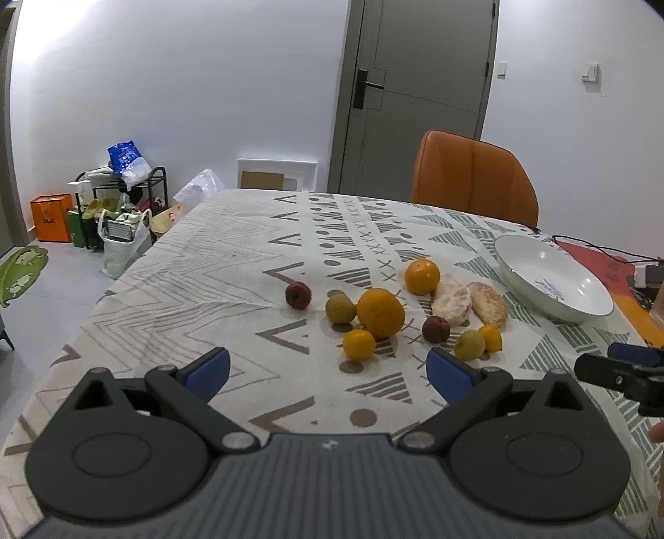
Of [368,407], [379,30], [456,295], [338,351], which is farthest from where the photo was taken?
[379,30]

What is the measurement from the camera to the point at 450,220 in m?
0.53

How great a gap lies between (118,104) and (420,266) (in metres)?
2.03

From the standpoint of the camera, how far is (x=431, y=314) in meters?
0.30

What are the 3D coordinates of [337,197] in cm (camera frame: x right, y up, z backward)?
(1.5, 15.1, -57.1)

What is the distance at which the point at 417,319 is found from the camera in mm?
291

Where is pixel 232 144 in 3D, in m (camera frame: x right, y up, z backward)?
(-0.552, 0.758, -1.583)

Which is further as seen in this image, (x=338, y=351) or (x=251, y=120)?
(x=251, y=120)

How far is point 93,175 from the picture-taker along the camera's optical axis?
1388 millimetres

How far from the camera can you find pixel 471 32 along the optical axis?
1250mm

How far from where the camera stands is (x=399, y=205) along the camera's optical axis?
57.1 centimetres

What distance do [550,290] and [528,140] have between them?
4.072 feet

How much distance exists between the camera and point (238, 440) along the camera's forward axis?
0.06m

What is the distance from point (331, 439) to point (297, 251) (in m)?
0.31

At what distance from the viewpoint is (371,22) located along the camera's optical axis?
1.24 meters

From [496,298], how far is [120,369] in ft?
1.19

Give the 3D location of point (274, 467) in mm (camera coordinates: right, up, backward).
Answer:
(-11, -37, -51)

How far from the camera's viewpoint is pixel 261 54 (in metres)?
1.32

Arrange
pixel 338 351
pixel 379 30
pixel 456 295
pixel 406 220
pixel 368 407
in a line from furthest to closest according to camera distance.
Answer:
pixel 379 30 > pixel 406 220 > pixel 456 295 > pixel 338 351 > pixel 368 407

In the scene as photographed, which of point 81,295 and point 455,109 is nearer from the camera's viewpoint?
point 81,295

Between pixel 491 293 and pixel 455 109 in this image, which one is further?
pixel 455 109

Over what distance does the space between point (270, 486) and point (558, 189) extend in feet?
4.71

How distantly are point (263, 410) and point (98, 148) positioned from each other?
2157 mm
